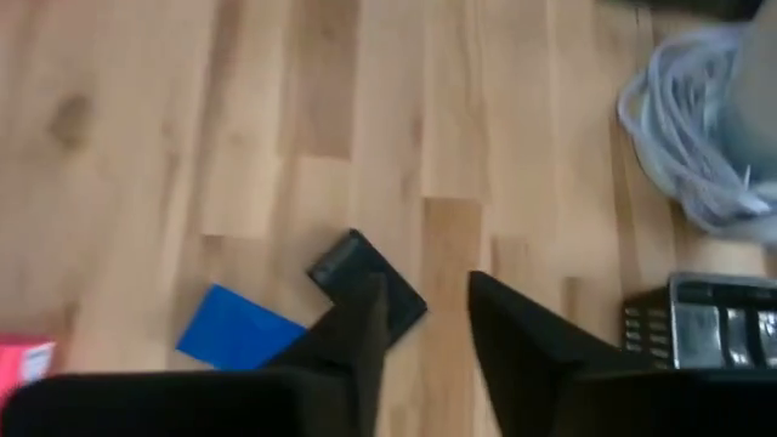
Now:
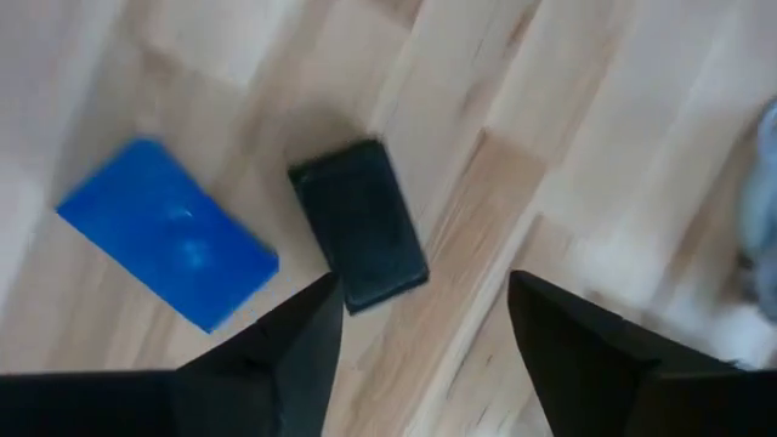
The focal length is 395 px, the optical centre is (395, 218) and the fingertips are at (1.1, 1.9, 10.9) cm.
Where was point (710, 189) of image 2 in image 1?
[615, 170]
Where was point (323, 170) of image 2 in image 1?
[327, 263]
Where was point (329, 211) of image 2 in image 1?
[341, 288]
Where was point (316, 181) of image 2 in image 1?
[325, 272]
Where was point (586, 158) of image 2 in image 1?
[507, 187]
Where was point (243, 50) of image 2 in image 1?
[256, 214]
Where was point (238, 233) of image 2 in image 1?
[287, 324]
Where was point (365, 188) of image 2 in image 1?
[358, 263]
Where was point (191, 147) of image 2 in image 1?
[243, 283]
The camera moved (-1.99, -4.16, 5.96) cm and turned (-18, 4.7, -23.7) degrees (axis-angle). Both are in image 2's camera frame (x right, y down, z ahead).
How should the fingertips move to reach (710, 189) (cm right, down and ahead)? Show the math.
Same point in image 1: (615, 170)
Lens distortion: small
Corrected for the turn = (615, 170) rotated by (18, -4.7, 23.7) degrees = (611, 135)
Parallax in x = 611 - 710 = -99 px
Pixels from centre = 611 - 395 = 216 px
Depth = (focal length * move right - pixels from centre * move ahead) / parallax = (395 * (-1.99) - 216 * 5.96) / (-99) = (-786.05 - 1287.36) / (-99) = -2073.41 / (-99) = 20.9 cm
Right of the camera ≈ 16.9 cm
Down from the camera ≈ -1.5 cm
From the fingertips = (right, down, depth) - fingertips = (16.9, -1.5, 20.9) - (1.1, 1.9, 10.9) = (15.8, -3.4, 10.0) cm
Between the fingers? no
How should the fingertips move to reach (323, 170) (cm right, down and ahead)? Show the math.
Same point in image 1: (327, 263)
Lens distortion: small
Corrected for the turn = (327, 263) rotated by (18, -4.7, 23.7) degrees = (305, 101)
Parallax in y = 101 - 170 = -69 px
Pixels from centre = 101 - 218 = -117 px
Depth = (focal length * move down - pixels from centre * move ahead) / parallax = (395 * (-4.16) - (-117) * 5.96) / (-69) = (-1643.2 - (-697.32)) / (-69) = -945.88 / (-69) = 13.7 cm
Right of the camera = (x - centre x) * depth / focal length = (323 - 395) * 13.7 / 395 = -2.5 cm
Down from the camera = (y - centre y) * depth / focal length = (170 - 218) * 13.7 / 395 = -1.7 cm
From the fingertips = (right, down, depth) - fingertips = (-2.5, -1.7, 13.7) - (1.1, 1.9, 10.9) = (-3.6, -3.6, 2.8) cm
Between the fingers? no
